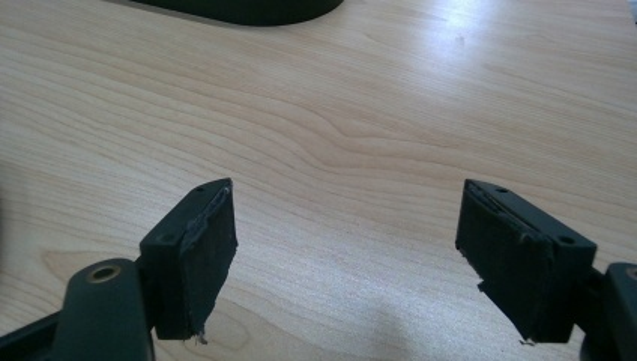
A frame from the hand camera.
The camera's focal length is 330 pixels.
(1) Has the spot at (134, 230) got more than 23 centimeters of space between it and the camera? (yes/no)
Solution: No.
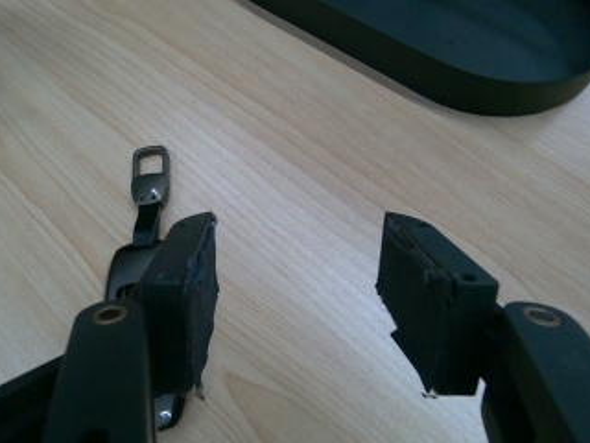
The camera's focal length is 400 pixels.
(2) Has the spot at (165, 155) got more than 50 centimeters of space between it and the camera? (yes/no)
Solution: No.
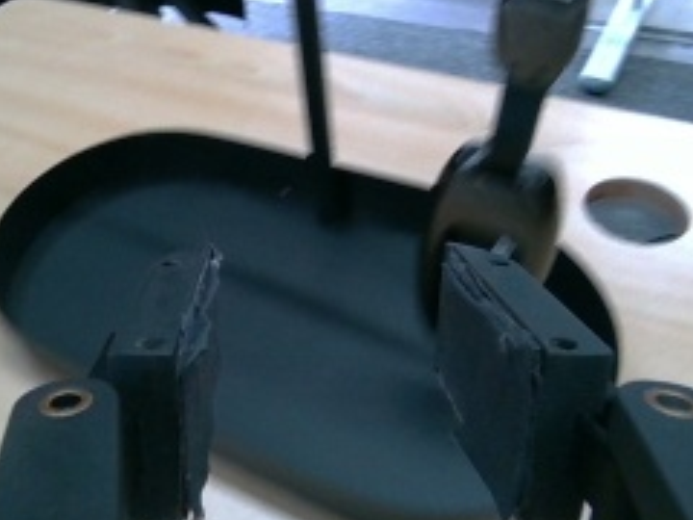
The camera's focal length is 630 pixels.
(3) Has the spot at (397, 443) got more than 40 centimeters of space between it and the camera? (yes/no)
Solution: No.
